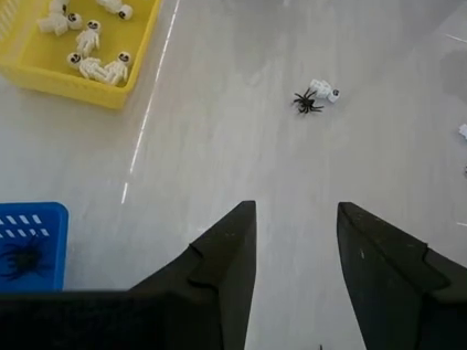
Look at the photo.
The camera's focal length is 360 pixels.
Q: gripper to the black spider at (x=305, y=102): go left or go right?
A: The black spider at (x=305, y=102) lies to the gripper's right.
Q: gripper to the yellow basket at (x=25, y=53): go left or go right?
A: The yellow basket lies to the gripper's left.
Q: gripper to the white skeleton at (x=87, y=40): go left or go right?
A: The white skeleton at (x=87, y=40) lies to the gripper's left.
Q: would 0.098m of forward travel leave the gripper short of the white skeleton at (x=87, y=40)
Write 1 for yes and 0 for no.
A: 1
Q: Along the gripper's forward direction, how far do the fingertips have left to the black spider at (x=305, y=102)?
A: For the fingertips to be even with the black spider at (x=305, y=102), the arm must advance 0.280m.
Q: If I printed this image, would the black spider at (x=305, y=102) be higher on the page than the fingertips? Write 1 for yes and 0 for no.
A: 1.
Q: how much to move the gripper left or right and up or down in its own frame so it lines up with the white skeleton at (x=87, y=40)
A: The in-plane displacement from the gripper axis to the white skeleton at (x=87, y=40) amounts to 0.170m to the left and 0.043m up.
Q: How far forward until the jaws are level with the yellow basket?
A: Along where the gripper points, the separation between its tips and the yellow basket is 0.214m.
